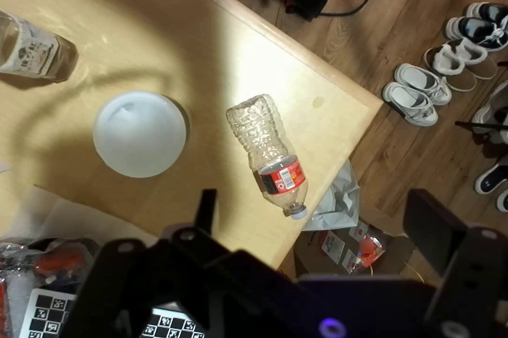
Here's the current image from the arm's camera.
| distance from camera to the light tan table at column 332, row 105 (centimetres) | 56.5 |
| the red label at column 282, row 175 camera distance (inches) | 20.5 |
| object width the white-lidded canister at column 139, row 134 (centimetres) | 8.4 |
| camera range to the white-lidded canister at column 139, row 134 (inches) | 12.8 |
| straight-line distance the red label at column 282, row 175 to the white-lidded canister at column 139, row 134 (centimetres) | 25.2 |
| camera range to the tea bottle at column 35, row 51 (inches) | 14.7 |
